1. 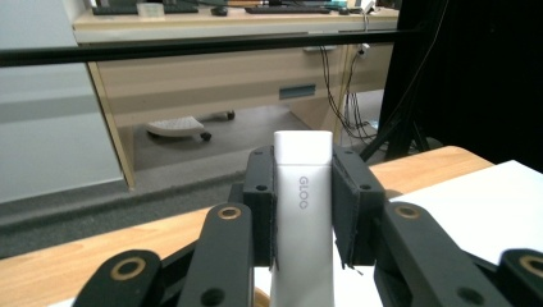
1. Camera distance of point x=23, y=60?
71.3 cm
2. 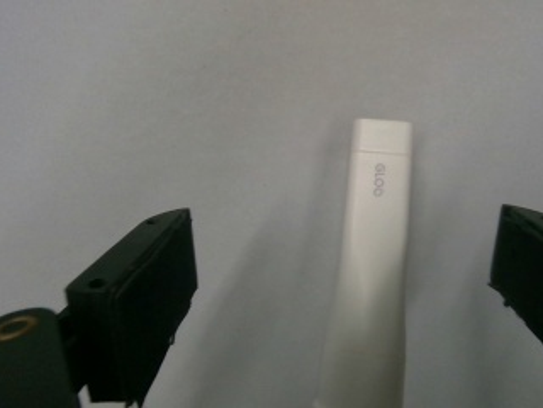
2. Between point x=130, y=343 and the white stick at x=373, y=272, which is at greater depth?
The white stick at x=373, y=272
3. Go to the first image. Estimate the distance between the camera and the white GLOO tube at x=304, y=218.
9.1 cm
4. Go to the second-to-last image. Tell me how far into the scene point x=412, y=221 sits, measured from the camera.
6.6 cm
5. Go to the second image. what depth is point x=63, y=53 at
16.6 cm
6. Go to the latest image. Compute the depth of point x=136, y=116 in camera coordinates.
15.4 cm
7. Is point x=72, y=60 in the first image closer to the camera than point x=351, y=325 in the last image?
No
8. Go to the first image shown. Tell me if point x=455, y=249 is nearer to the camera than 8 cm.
Yes
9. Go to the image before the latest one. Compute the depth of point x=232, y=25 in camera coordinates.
116.9 cm
